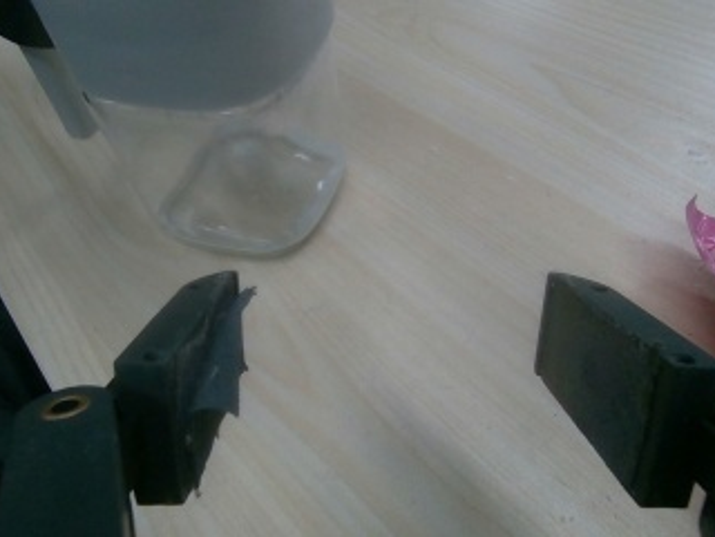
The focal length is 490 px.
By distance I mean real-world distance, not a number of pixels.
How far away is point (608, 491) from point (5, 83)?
0.34 meters

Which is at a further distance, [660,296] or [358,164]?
[358,164]

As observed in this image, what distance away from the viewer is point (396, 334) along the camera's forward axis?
0.17 m

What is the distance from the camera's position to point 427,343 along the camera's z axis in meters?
0.16

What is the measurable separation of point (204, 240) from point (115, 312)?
0.139 feet

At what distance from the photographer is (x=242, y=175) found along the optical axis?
0.21 metres

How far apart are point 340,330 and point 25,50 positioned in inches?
5.53

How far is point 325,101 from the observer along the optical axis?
0.792ft

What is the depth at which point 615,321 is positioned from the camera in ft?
0.26

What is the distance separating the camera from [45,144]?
0.764 feet

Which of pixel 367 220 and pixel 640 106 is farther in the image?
pixel 640 106

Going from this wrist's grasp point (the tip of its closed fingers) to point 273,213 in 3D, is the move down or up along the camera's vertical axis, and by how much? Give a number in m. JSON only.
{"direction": "up", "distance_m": 0.031}

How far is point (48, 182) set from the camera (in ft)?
0.71

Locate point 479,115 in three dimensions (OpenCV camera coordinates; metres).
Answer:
(0.057, -0.072, 0.229)

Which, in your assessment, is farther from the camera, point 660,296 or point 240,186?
point 240,186

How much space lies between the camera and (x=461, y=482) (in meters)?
0.14

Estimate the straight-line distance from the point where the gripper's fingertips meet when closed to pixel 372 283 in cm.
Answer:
6.5

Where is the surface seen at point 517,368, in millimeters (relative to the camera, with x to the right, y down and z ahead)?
(51, 32, 156)

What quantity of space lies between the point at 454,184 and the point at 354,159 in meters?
0.05

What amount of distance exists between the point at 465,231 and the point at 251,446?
0.11 metres

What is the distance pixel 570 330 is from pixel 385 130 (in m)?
0.16

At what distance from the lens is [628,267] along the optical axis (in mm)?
176

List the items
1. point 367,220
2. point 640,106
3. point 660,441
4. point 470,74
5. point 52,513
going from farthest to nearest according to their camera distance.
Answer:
point 470,74 → point 640,106 → point 367,220 → point 660,441 → point 52,513

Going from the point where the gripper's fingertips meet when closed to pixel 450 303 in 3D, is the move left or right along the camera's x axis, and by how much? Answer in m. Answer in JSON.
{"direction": "right", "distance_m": 0.027}

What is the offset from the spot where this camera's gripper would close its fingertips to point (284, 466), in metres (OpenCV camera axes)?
(-0.027, 0.050, 0.030)

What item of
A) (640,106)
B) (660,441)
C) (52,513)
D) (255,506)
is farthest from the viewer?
(640,106)

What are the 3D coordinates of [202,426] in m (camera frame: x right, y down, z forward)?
(-0.025, 0.025, 0.076)
